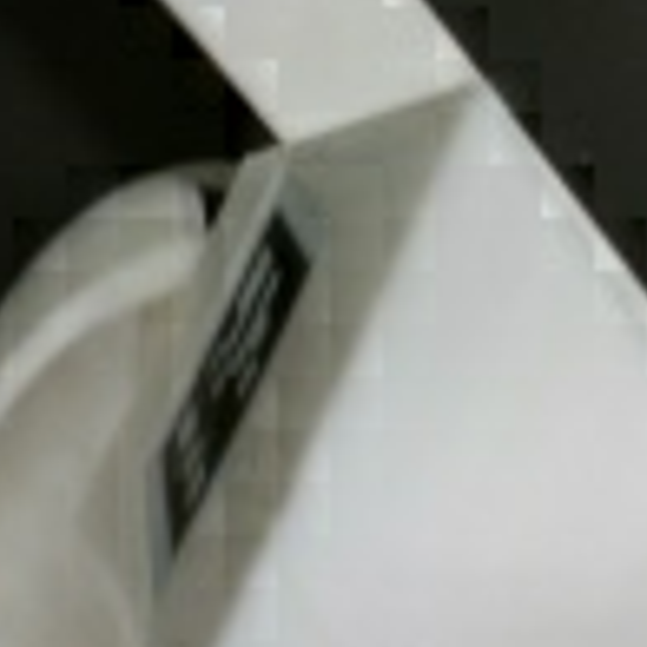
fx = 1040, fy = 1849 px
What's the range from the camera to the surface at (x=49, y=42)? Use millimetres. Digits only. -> 163
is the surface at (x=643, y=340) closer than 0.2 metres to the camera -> Yes
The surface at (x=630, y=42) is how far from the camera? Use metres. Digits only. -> 0.179
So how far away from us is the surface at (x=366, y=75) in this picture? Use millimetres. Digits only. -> 141
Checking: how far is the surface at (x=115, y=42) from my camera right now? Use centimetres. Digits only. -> 16.4
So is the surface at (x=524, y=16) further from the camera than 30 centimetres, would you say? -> No
